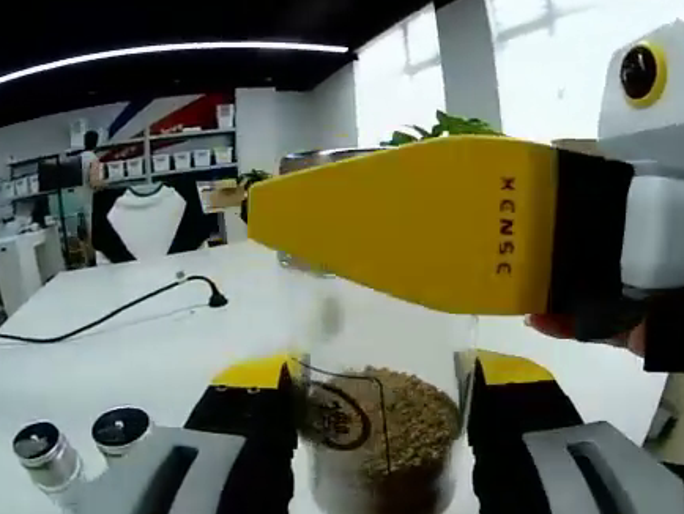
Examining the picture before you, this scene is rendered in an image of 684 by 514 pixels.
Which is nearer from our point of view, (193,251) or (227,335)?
(227,335)

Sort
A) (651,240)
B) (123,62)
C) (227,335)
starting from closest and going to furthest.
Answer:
(651,240) → (227,335) → (123,62)

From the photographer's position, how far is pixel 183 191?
1184mm

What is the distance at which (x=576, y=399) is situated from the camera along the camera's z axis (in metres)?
0.227

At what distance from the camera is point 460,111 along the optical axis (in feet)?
8.722

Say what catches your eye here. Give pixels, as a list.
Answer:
- white table (106, 363)
- black cable (106, 316)
- clear seasoning bottle (380, 442)

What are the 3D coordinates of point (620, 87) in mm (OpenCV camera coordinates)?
(113, -66, 86)

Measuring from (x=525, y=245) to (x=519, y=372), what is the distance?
0.196ft

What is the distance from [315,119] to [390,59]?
2.192 metres

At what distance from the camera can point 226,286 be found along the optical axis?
2.279 feet

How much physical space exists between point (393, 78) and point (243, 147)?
8.734 feet

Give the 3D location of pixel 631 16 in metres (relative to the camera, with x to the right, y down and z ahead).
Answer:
(1.808, -1.468, 1.050)

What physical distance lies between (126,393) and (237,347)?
170 mm

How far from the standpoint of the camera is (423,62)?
2949 mm

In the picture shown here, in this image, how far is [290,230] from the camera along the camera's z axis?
2.17 inches

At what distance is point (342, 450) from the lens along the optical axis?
0.276 ft

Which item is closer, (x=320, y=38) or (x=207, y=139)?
(x=320, y=38)

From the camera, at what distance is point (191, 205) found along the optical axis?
118.3 cm
